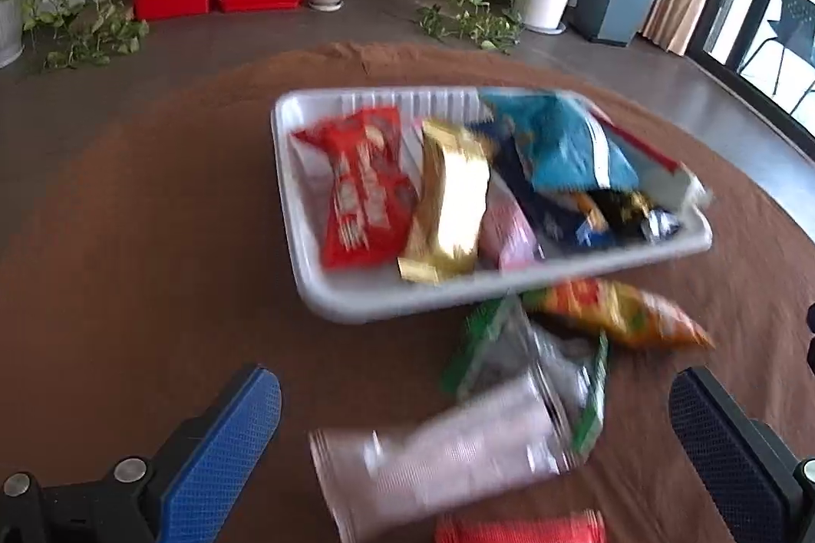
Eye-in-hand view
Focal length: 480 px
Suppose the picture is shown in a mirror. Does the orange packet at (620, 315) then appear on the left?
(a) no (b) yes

(b)

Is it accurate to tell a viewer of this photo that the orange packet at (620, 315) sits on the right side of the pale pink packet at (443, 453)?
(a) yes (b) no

(a)

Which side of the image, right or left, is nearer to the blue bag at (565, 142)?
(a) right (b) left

(a)

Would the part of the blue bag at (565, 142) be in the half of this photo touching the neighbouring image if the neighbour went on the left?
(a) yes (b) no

(b)

